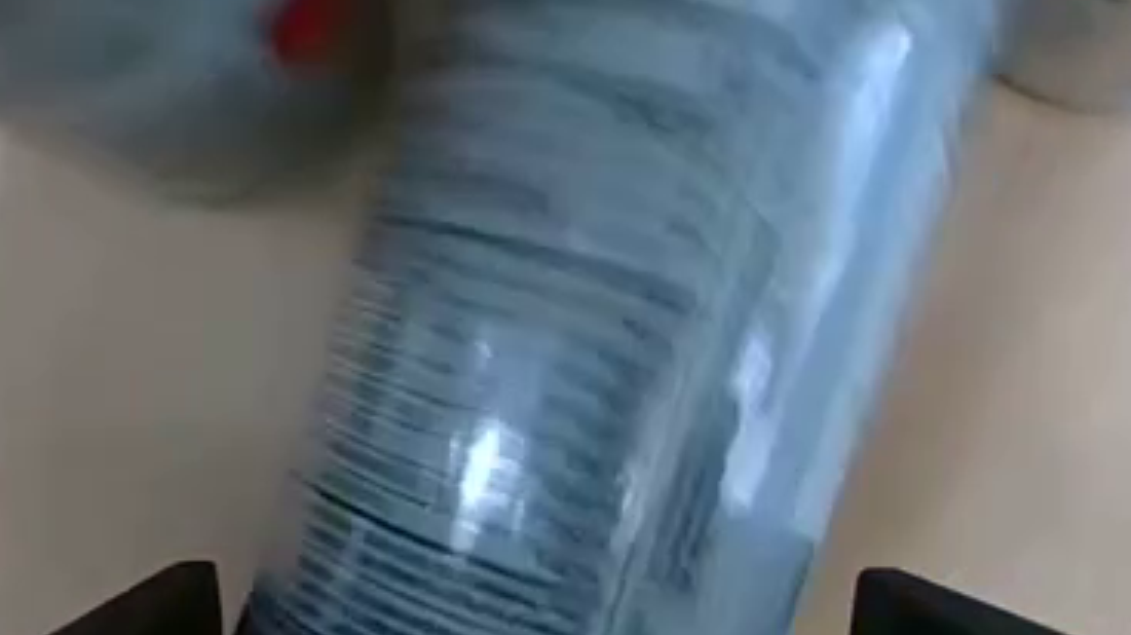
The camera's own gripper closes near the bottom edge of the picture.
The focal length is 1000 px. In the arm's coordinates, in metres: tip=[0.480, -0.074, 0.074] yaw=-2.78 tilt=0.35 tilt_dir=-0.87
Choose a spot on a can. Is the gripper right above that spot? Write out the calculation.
Can: pixel (590, 463)
Where the gripper would land: (566, 601)
Error right in the picture ≈ 0.002 m
Error up in the picture ≈ 0.016 m
Picture right, in the arm's axes = (cos(yaw), sin(yaw)) = (cos(-2.78), sin(-2.78)) = (-0.935, -0.354)
Picture up, in the arm's axes = (-sin(yaw), cos(yaw)) = (0.354, -0.935)
Move = error right * picture right + error up * picture up = 0.002 * (-0.935, -0.354) + 0.016 * (0.354, -0.935) = (0.004, -0.016) m
New position = tip + move = (0.480, -0.074) + (0.004, -0.016) = (0.484, -0.090) m
Distance to move = sqrt(0.004^2 + (-0.016)^2) = 0.016 m
Lined up (within 0.02 m)? 0.016 < 0.02, so yes
